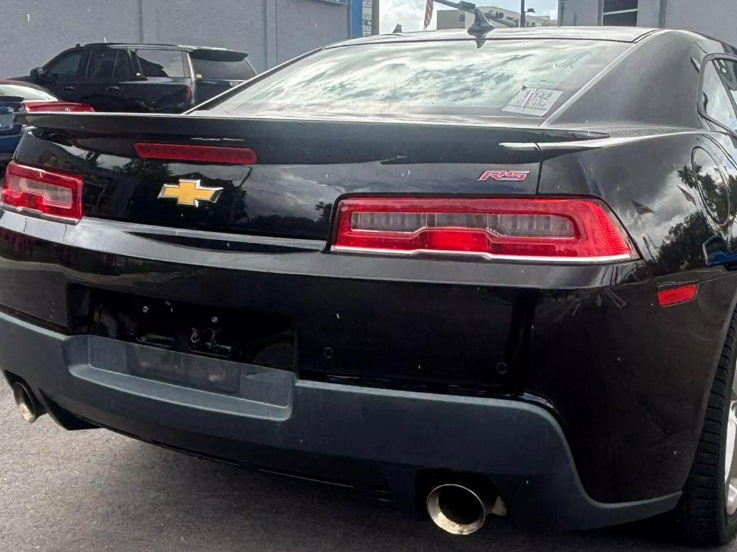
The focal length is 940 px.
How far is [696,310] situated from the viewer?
2216mm

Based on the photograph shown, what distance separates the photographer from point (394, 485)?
6.93 feet

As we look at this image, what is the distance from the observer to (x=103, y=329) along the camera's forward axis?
2.46 meters

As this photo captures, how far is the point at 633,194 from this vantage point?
81.3 inches

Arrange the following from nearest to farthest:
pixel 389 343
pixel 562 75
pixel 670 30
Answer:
pixel 389 343
pixel 562 75
pixel 670 30

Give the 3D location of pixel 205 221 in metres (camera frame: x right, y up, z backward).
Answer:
(-0.39, 0.13, -2.26)

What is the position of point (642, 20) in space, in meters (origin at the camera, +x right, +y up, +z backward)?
(5.08, 4.75, -17.28)

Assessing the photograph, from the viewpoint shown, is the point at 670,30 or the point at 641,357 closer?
the point at 641,357

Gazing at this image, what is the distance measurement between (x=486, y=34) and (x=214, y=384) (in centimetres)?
168

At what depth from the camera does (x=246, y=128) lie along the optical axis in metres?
2.23

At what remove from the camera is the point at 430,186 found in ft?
6.60

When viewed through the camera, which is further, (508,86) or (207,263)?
(508,86)

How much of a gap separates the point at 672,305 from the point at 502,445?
519 mm

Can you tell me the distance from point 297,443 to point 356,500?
0.80 meters

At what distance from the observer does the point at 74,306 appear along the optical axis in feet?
8.13

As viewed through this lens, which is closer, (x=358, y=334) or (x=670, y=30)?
(x=358, y=334)

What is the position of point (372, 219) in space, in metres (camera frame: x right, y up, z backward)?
(0.01, 0.12, -2.06)

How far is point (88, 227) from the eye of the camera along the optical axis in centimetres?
245

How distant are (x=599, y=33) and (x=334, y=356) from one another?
5.54 ft

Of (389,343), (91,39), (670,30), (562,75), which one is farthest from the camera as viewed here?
(91,39)

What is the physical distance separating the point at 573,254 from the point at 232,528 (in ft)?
4.55

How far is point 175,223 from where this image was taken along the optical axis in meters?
2.31

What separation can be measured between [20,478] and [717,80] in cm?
272
